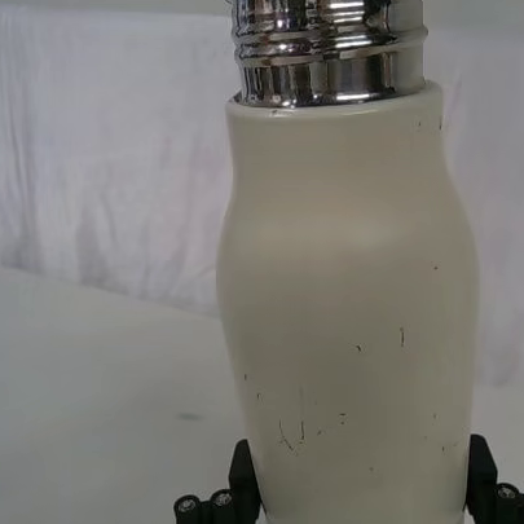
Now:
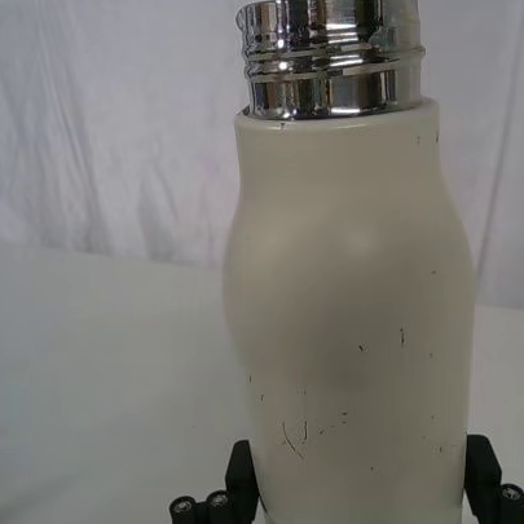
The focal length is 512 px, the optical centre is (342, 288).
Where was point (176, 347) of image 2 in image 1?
[104, 369]
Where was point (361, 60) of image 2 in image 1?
moved
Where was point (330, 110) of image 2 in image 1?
moved
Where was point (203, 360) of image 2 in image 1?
[131, 383]
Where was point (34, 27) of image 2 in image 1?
out of view
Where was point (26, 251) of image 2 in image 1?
out of view
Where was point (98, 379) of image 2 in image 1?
[23, 394]
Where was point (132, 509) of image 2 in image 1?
[52, 517]
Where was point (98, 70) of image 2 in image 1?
[57, 95]
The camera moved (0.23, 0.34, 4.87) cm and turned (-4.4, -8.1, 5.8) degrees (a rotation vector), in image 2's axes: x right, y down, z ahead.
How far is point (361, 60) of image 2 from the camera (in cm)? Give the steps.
Match in image 1: it moved, so can't triangulate
Depth ≈ 10.3 cm
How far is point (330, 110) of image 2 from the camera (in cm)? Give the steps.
Match in image 1: it moved, so can't triangulate
Depth ≈ 10.5 cm
